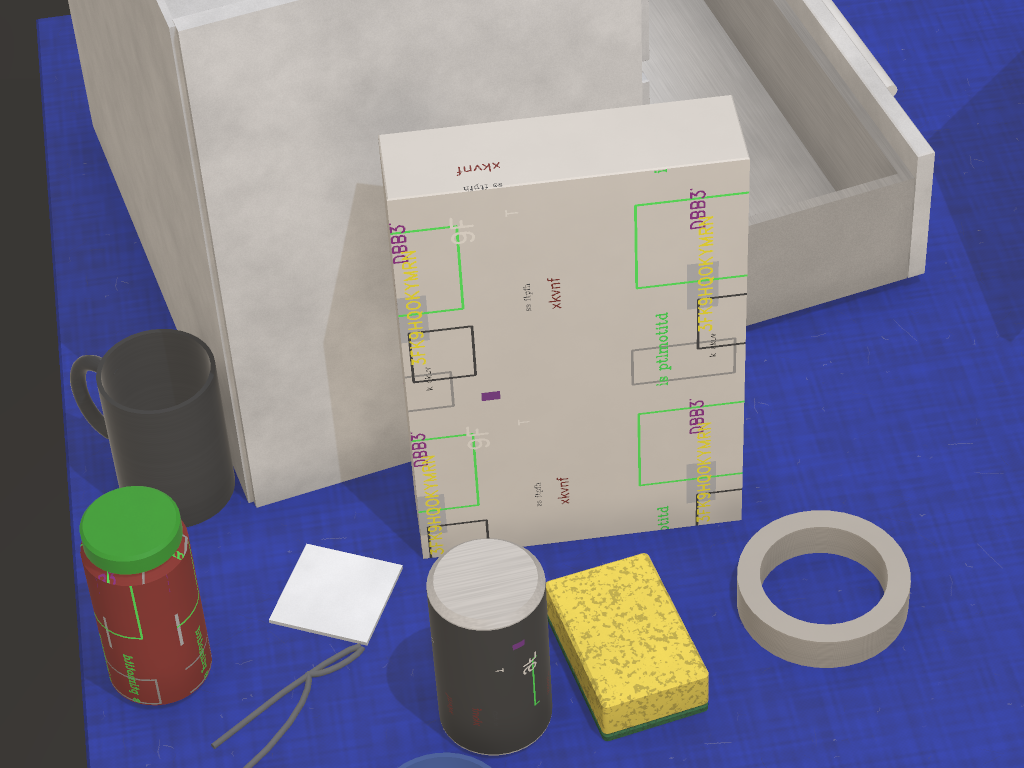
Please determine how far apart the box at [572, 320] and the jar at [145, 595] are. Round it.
1 foot
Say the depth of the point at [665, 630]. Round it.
5 feet
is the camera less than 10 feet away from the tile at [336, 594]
Yes
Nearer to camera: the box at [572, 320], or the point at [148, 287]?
The box at [572, 320]
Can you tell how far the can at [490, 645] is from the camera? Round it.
5 feet
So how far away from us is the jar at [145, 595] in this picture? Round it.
5 feet
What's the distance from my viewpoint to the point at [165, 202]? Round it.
6 feet
